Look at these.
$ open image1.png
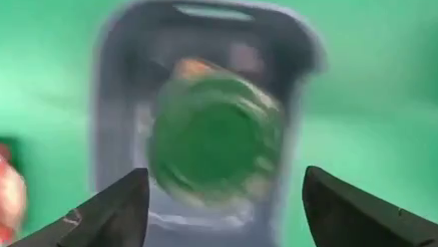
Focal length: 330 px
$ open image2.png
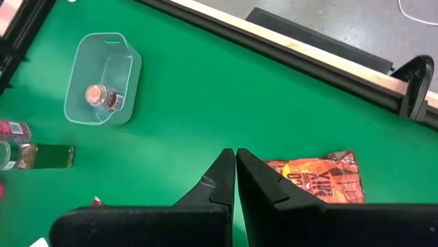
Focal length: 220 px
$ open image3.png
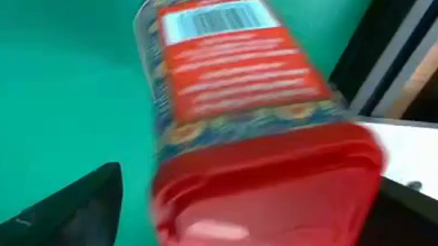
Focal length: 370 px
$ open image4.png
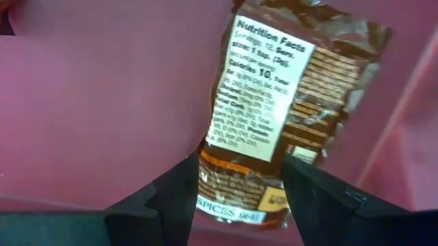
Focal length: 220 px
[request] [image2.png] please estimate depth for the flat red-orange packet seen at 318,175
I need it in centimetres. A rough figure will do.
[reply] The depth is 28 centimetres.
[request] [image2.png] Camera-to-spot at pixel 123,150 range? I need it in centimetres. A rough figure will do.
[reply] 40 centimetres, roughly.
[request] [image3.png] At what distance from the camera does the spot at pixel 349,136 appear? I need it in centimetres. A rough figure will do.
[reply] Maybe 7 centimetres.
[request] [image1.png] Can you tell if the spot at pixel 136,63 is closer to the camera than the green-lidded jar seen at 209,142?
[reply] no
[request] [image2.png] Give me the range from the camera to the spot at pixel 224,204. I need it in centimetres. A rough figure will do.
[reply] That's 6 centimetres.
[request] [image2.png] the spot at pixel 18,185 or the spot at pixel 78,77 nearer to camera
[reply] The spot at pixel 78,77 is nearer.
